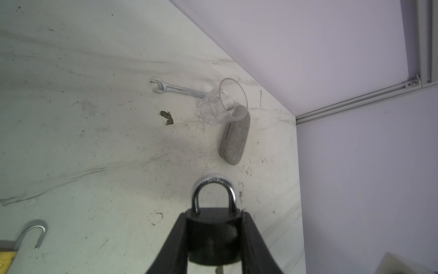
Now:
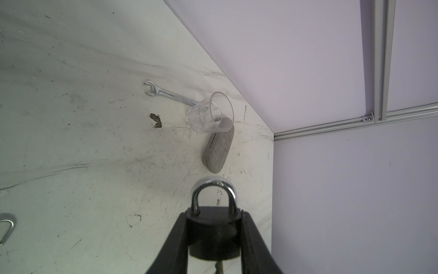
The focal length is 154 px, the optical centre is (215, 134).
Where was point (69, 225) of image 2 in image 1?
[95, 227]
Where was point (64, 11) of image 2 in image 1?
[65, 21]
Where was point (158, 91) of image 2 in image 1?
[166, 87]
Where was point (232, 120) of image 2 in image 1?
[246, 107]
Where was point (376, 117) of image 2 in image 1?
[423, 79]
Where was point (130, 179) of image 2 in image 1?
[147, 178]
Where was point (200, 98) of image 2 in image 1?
[210, 89]
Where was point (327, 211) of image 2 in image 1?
[366, 195]
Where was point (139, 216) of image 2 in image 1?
[161, 214]
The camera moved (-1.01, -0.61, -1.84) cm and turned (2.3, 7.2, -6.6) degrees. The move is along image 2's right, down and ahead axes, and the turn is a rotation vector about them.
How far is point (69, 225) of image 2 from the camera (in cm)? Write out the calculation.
In image 1: (95, 227)
Lens distortion: small, but non-square pixels can throw off triangulation
Estimated depth: about 19.9 cm
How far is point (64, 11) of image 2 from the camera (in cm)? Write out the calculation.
In image 1: (65, 21)
Lens distortion: small, but non-square pixels can throw off triangulation
Estimated depth: about 23.0 cm
